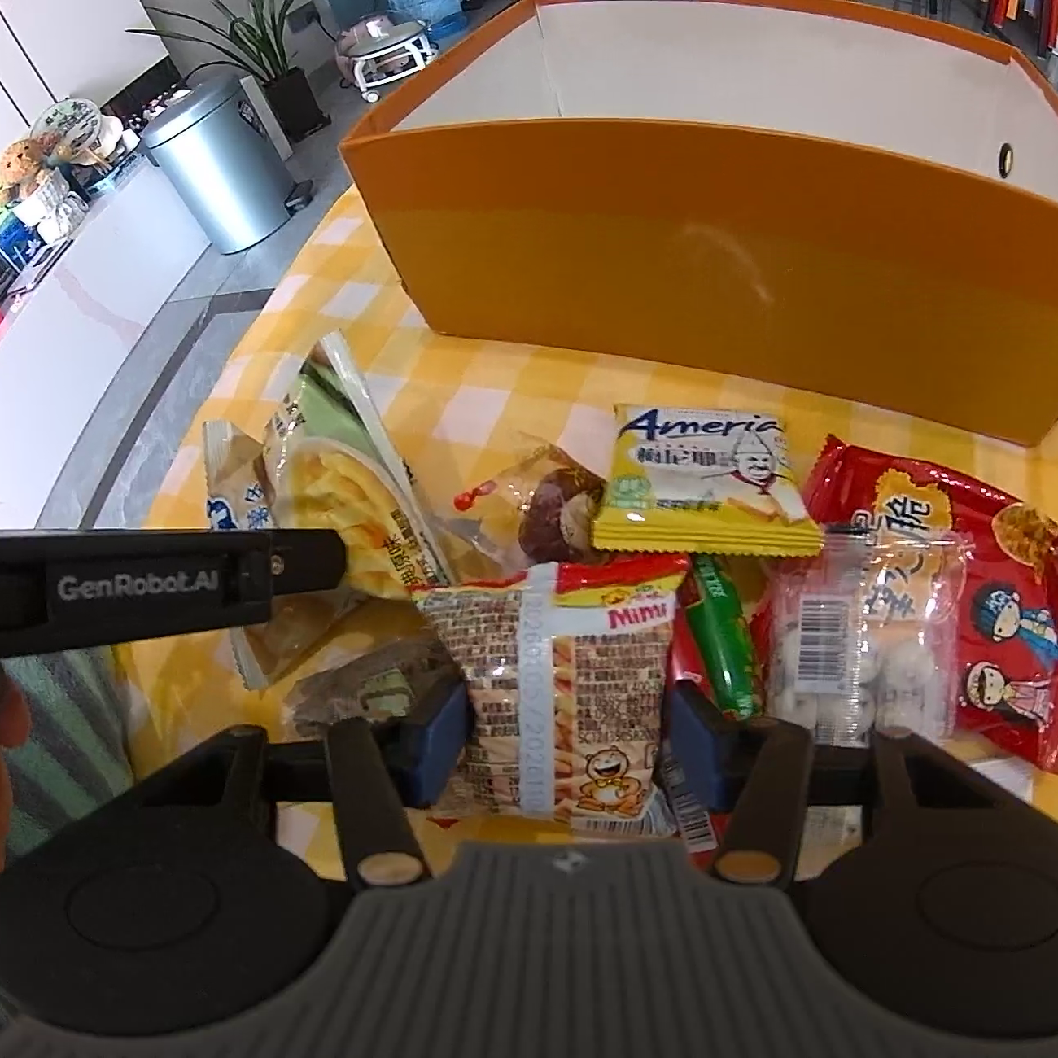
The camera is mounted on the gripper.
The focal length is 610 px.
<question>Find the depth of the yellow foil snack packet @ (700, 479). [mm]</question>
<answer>185 mm</answer>
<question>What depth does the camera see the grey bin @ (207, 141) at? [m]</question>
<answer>0.866 m</answer>
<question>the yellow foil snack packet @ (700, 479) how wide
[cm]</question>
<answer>5.8 cm</answer>
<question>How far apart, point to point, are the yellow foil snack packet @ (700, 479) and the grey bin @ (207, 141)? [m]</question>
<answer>1.320 m</answer>
